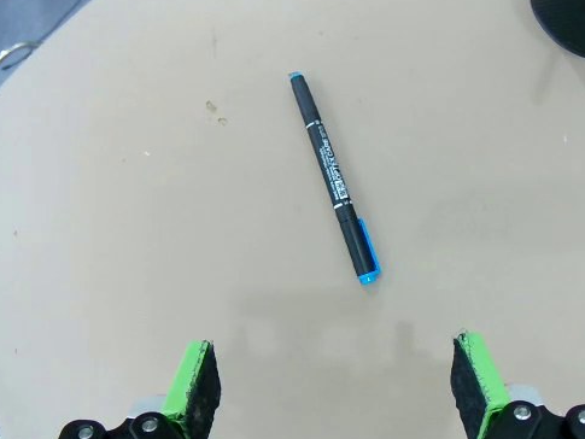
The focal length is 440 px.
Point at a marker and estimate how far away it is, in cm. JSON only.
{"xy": [333, 179], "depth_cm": 24.4}
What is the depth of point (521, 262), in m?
0.233
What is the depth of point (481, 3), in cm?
25.3
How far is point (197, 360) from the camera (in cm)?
12.5
